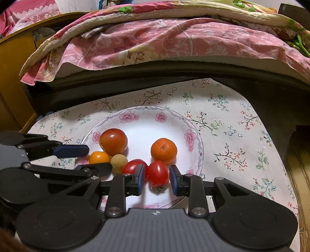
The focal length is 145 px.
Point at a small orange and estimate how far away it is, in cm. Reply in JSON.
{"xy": [99, 157], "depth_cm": 18.2}
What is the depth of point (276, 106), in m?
0.315
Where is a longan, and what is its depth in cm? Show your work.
Position in the image: (120, 159)
Endpoints: (112, 171), (123, 154)
Size in pixels = √((123 − 112)² + (171 − 154)²) = 20 px
Physical size ≈ 2.7 cm
Depth = focal length × physical size ÷ size in pixels = 145 × 2.7 ÷ 20 = 19.6 cm
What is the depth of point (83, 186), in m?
0.077
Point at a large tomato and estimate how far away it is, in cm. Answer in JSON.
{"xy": [113, 140], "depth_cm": 19.6}
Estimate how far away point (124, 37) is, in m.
0.237
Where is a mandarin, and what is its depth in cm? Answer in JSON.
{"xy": [163, 150], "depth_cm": 18.3}
